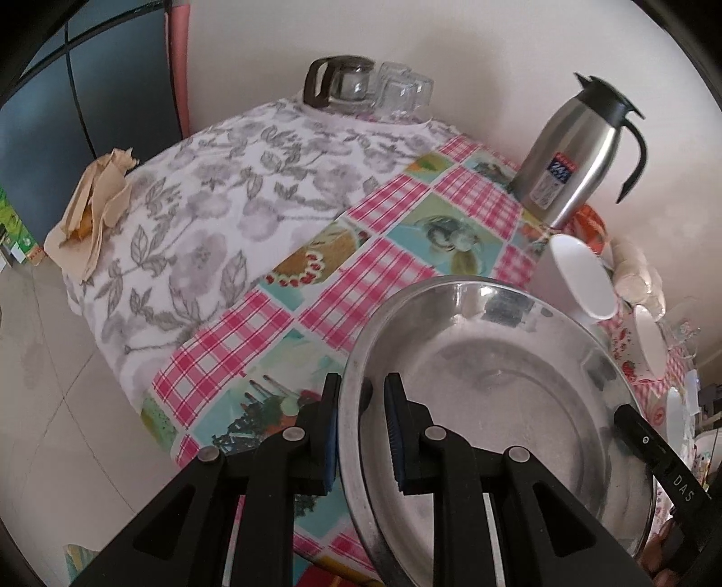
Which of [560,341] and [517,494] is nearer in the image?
[517,494]

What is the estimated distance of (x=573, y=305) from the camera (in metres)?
0.21

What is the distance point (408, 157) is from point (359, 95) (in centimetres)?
18.3

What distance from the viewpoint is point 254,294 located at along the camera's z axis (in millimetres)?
222

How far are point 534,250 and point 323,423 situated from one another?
0.36m

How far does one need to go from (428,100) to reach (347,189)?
339mm

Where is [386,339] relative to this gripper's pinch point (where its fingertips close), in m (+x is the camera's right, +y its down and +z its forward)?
(0.013, -0.021, 0.005)

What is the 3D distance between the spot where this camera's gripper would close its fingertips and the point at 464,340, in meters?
0.08

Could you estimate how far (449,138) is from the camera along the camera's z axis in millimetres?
442

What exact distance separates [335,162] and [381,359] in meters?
0.30

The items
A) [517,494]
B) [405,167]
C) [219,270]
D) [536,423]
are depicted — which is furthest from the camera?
[405,167]

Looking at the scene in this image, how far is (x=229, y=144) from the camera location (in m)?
0.33

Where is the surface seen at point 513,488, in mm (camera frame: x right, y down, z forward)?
(40, 46, 52)

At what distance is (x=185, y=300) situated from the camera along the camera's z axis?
20.8cm

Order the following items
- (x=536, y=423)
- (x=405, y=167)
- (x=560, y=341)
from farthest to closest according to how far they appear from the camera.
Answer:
(x=405, y=167) → (x=560, y=341) → (x=536, y=423)

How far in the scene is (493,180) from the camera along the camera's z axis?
0.39m

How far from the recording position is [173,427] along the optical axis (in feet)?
0.50

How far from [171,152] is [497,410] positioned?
1.704ft

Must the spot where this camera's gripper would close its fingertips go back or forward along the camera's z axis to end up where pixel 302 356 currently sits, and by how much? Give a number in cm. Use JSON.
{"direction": "forward", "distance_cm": 7.2}

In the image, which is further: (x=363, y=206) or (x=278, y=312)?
(x=363, y=206)

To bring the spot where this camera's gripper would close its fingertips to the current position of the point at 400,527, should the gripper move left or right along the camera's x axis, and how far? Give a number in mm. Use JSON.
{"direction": "right", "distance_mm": 19}

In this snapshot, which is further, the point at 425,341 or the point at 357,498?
the point at 425,341

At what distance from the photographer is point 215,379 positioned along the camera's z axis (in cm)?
17.5

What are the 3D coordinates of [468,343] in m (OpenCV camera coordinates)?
(0.070, 0.022, 0.168)

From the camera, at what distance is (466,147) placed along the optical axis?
0.43 meters

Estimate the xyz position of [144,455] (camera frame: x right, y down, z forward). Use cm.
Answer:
(-16.3, 11.0, 14.0)

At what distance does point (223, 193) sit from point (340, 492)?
0.32 m
